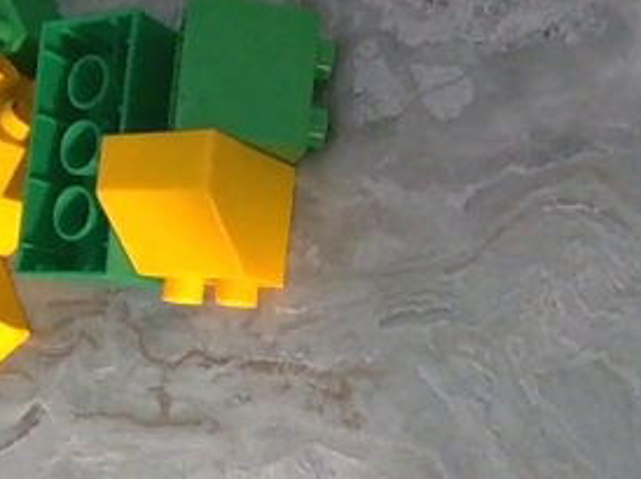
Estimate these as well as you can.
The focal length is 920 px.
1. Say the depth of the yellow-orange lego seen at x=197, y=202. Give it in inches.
Roughly 7.5 inches.
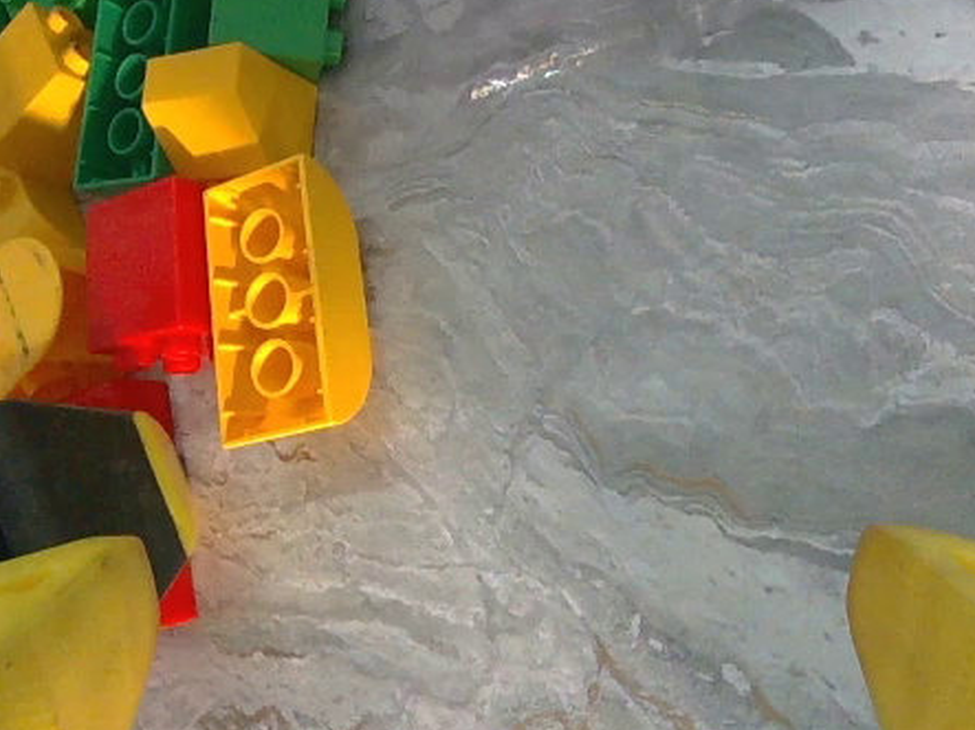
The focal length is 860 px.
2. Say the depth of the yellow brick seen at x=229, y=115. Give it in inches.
Roughly 8.3 inches.
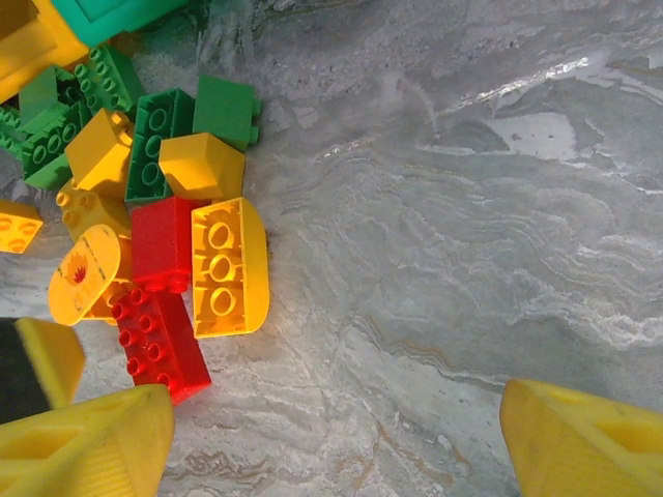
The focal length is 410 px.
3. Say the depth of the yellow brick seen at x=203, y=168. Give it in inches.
Roughly 7.9 inches.
